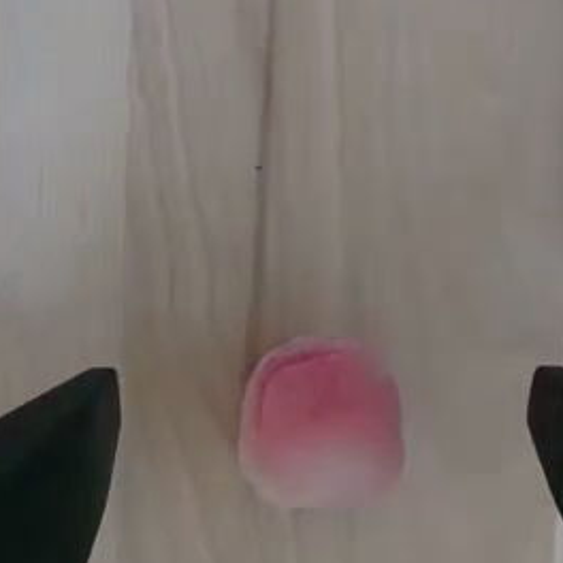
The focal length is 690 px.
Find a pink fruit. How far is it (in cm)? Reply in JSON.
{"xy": [320, 446], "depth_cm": 11.6}
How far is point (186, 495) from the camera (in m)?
0.134
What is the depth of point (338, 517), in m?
0.141
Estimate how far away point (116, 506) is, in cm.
13.2
